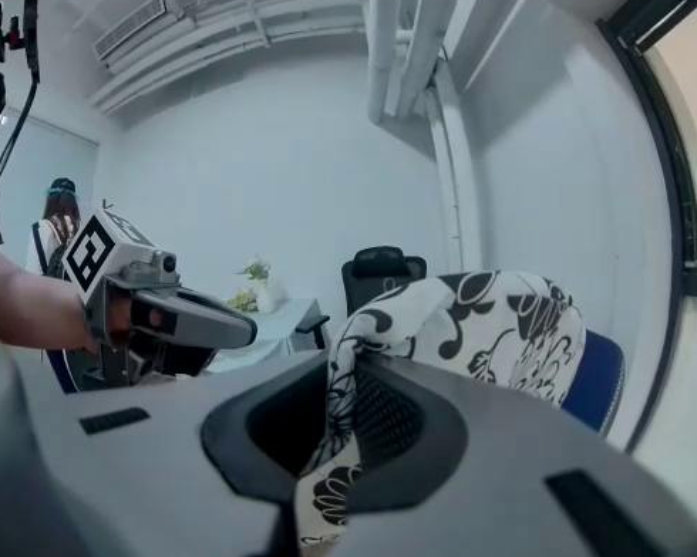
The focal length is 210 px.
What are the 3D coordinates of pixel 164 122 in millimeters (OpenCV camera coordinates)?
(-1749, -1420, 1295)

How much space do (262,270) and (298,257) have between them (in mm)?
329

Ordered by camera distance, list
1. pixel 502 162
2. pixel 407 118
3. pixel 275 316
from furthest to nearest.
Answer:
1. pixel 407 118
2. pixel 275 316
3. pixel 502 162

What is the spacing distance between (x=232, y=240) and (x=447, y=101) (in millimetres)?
1605

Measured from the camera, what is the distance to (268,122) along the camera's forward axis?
1298 mm

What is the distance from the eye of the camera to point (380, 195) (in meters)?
1.359

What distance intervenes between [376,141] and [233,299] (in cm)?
142.6

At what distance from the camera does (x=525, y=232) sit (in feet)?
2.440

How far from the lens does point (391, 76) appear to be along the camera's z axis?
0.948m

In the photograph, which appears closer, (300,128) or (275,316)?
(275,316)

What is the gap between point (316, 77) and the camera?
122.8 centimetres

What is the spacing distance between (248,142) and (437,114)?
1.330 metres

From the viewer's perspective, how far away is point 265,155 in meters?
1.338

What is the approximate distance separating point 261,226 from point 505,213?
147.5 centimetres

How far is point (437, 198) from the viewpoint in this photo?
1.355 metres

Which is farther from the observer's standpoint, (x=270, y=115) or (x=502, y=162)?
(x=270, y=115)

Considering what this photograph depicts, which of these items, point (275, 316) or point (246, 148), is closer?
point (275, 316)

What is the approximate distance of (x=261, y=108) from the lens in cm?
128.0

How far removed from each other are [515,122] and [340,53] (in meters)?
1.519

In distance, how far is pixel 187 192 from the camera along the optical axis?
139.4 centimetres

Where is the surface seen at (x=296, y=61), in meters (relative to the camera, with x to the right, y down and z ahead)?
(-0.414, -1.762, 1.204)

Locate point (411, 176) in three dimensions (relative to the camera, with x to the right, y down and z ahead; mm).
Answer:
(442, -687, 1337)

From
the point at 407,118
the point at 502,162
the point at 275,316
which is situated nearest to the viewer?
the point at 502,162
